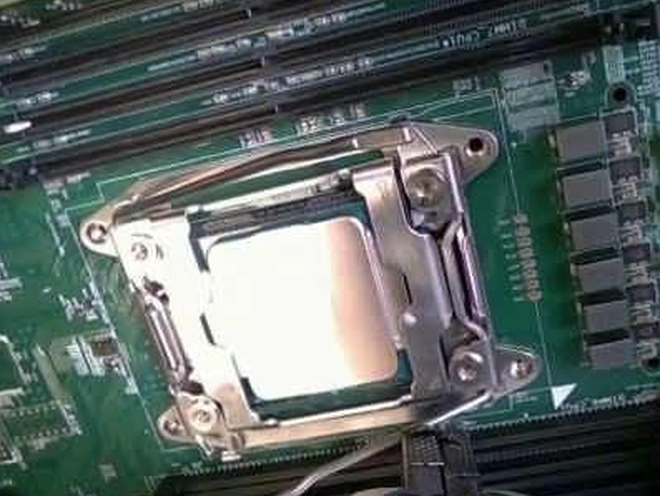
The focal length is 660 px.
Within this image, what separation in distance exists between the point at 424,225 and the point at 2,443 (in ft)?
0.455

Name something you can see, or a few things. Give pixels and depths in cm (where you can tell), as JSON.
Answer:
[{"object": "cpu", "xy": [300, 310], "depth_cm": 15.6}, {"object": "thin wire lever", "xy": [336, 468]}]

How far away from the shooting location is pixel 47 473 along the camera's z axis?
195 mm

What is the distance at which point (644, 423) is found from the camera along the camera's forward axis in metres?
0.157

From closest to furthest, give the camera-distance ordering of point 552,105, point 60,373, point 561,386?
point 552,105 < point 561,386 < point 60,373

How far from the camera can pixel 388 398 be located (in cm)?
16.3

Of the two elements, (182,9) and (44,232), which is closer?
(182,9)

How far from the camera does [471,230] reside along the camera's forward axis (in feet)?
0.490

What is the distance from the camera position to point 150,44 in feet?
0.480

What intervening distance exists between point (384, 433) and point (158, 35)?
0.111 metres

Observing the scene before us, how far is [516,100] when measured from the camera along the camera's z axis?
140 mm

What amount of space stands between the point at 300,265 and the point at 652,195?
0.082 meters

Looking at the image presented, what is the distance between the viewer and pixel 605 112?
13.8 centimetres

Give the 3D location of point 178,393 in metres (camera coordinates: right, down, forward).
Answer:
(-0.039, 0.038, 0.173)

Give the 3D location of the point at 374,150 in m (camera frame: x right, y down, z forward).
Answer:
(0.010, -0.022, 0.146)

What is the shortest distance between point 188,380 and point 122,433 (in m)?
0.032

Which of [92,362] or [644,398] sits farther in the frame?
[92,362]

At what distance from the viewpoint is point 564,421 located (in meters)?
0.163
